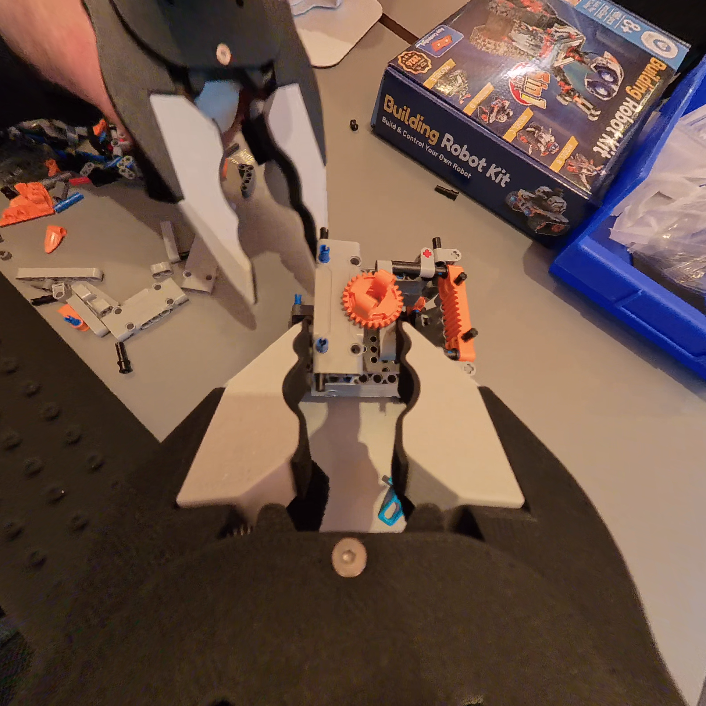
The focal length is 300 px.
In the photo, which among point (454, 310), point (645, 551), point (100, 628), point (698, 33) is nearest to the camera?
point (100, 628)

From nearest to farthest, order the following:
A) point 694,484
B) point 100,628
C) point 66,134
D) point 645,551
point 100,628, point 645,551, point 694,484, point 66,134

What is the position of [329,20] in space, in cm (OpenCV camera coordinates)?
(-2.9, -41.1, 36.6)

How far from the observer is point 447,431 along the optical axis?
7.7 centimetres

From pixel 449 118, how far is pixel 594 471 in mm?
321

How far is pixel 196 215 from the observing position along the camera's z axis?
15.0 centimetres

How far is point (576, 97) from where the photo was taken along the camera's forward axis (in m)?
0.283

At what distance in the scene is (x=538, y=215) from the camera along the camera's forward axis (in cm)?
27.9

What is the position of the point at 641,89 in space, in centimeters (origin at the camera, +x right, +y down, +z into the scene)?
(29.5, -26.9, 30.3)

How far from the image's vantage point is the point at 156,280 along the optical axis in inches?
9.45

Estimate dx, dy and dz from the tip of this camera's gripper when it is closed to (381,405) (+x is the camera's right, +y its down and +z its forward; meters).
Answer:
(0.021, 0.055, 0.079)

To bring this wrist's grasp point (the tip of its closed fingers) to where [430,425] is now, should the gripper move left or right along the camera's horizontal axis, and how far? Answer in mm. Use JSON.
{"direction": "right", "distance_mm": 20}

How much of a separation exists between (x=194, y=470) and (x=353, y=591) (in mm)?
43

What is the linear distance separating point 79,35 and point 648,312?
15.75 inches

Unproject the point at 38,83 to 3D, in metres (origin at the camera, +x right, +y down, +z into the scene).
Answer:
(-0.191, -0.163, 0.179)

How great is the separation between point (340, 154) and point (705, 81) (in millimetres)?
389

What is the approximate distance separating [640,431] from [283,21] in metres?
0.373

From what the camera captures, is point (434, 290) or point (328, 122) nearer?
point (434, 290)

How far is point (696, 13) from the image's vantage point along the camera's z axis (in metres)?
0.785

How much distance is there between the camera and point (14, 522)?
0.164 meters

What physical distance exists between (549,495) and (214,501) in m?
0.071

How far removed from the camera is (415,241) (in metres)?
0.283

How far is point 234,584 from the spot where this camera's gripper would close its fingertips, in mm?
119

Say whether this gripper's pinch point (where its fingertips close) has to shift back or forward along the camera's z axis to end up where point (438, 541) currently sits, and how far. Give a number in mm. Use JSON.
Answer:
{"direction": "back", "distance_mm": 101}

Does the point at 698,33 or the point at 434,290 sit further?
the point at 698,33

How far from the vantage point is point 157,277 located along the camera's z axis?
0.239 meters

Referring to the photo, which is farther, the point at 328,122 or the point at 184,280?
the point at 328,122
